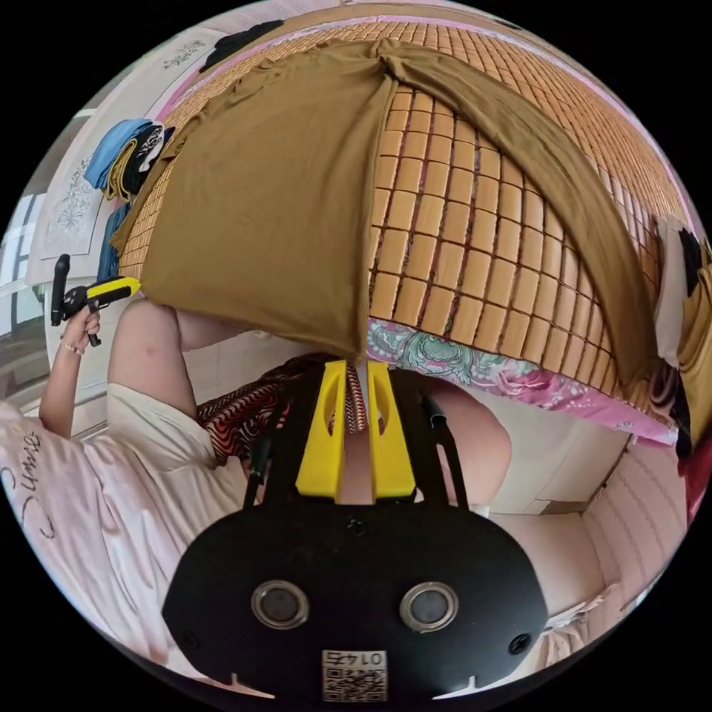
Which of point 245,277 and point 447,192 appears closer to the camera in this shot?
point 447,192

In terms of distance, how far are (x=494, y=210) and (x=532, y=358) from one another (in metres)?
0.133

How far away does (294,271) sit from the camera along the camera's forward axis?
0.182 m

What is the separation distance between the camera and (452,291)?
0.505 ft

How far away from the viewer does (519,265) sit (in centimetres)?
13.2

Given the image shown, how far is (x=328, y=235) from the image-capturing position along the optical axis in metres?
0.166

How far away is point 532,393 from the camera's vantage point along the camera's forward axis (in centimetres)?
17.2

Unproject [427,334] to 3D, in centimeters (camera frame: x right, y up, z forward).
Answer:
(6.0, 2.4, 17.1)

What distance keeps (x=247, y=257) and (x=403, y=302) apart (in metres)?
0.174

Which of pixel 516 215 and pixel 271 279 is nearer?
pixel 516 215

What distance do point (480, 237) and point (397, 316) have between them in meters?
0.100

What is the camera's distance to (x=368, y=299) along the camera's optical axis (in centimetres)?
17.3

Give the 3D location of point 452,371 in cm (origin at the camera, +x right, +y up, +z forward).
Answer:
(9.5, -0.8, 19.5)

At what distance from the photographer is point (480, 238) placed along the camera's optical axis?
0.445 feet

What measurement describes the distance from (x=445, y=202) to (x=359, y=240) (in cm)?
8.3

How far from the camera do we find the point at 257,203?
0.177 metres

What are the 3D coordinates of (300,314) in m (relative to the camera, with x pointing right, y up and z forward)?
(-0.055, 0.047, 0.193)

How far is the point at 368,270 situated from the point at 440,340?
86 millimetres

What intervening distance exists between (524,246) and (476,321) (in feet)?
0.273

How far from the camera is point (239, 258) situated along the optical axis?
7.68 inches
